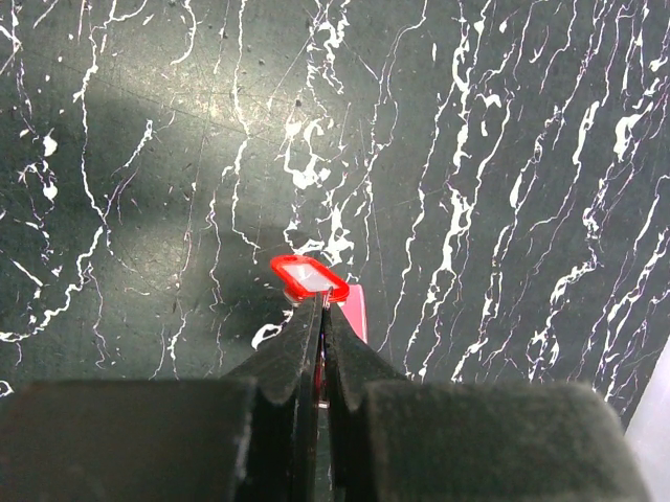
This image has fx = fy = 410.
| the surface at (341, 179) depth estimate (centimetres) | 26 |
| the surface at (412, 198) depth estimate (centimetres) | 29 |
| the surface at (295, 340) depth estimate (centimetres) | 10 |
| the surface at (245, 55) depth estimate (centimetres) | 22 |
